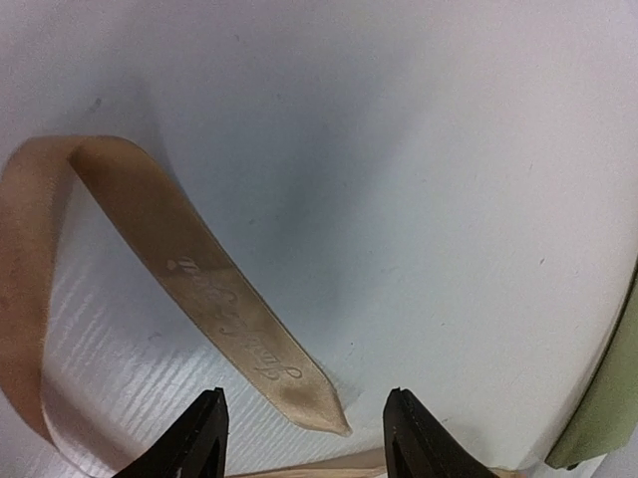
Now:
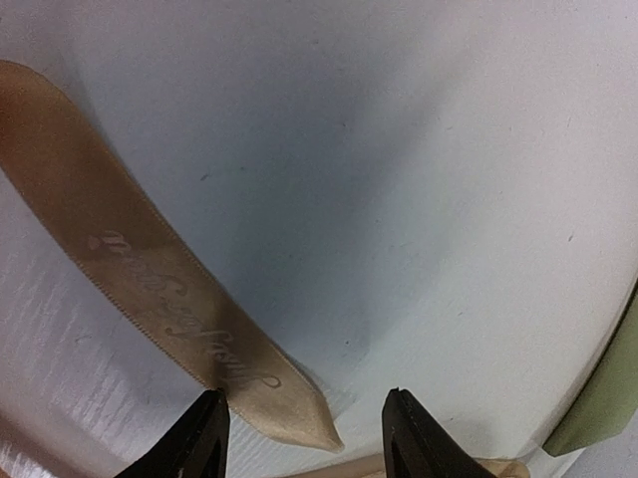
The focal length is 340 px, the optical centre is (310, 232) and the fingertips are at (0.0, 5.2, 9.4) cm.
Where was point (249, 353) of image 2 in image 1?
[279, 349]
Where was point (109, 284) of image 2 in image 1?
[180, 295]
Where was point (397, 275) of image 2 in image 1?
[388, 291]
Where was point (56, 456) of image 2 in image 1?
[111, 443]
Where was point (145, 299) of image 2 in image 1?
[206, 306]
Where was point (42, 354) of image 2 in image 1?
[120, 349]
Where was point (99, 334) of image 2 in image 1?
[168, 332]
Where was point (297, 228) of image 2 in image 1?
[313, 256]
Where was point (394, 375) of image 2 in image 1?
[393, 375]
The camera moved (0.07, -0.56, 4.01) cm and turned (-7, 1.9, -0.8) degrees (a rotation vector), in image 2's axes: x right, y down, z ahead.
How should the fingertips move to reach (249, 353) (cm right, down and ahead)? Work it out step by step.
In image 1: (279, 349)
Lens distortion: small
With the camera's turn undone = (279, 349) rotated by (7, -1.9, 0.8) degrees = (268, 304)
Disparity in y = 304 - 353 = -49 px
Pixels from centre = 304 - 232 = 72 px
Depth = (focal length · move down - pixels from centre · move ahead) / disparity = (340 · (-0.56) - 72 · 4.01) / (-49) = (-190.4 - 288.72) / (-49) = -479.12 / (-49) = 9.8 cm
Right of the camera ≈ -1.8 cm
Down from the camera ≈ 3.7 cm
From the fingertips = (right, down, depth) - fingertips = (-1.8, 3.7, 9.8) - (0.0, 5.2, 9.4) = (-1.8, -1.5, 0.4) cm
Between the fingers? maybe
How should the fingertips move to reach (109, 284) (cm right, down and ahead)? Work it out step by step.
In image 1: (180, 295)
Lens distortion: too large to triangulate
Estimated depth ≈ 7.7 cm
Right of the camera ≈ -5.2 cm
Down from the camera ≈ 1.3 cm
From the fingertips = (right, down, depth) - fingertips = (-5.2, 1.3, 7.7) - (0.0, 5.2, 9.4) = (-5.2, -3.9, -1.7) cm
Between the fingers? no
